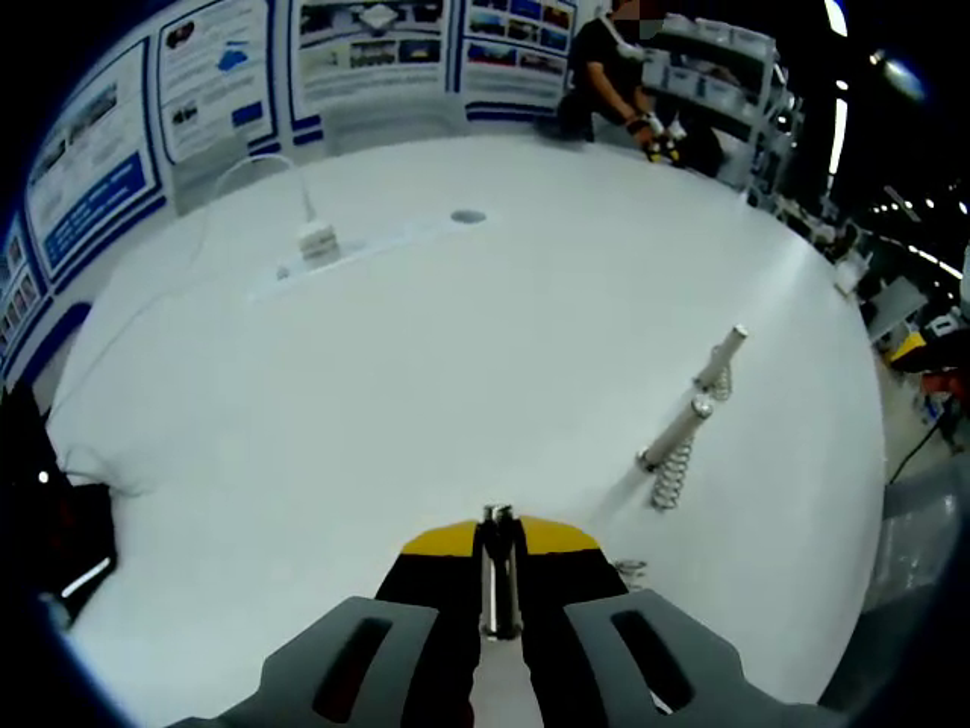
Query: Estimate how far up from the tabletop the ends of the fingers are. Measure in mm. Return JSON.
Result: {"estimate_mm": 25}
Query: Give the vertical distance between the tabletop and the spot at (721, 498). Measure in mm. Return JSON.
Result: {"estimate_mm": 0}
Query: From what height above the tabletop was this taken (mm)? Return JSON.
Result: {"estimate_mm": 151}
